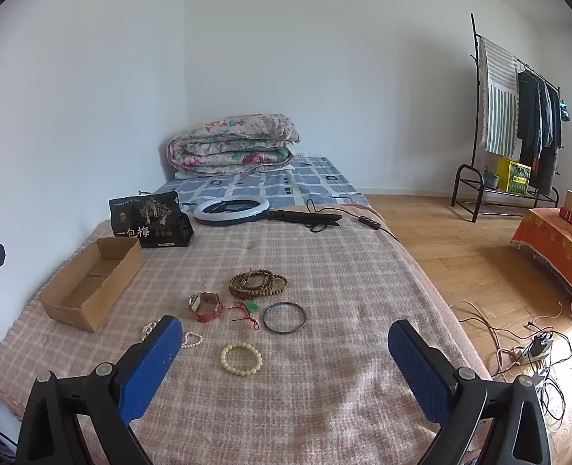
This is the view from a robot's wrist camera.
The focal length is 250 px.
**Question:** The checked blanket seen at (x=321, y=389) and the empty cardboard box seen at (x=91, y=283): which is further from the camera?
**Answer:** the empty cardboard box

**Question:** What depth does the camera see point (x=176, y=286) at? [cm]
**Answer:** 46.5 centimeters

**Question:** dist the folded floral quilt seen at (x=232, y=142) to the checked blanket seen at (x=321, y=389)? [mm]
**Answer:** 1285 millimeters

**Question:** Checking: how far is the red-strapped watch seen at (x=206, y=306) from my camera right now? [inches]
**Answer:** 16.4 inches

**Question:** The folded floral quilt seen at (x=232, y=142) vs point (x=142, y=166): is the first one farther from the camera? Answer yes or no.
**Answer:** yes

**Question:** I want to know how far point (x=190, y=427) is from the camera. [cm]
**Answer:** 21.7 centimeters

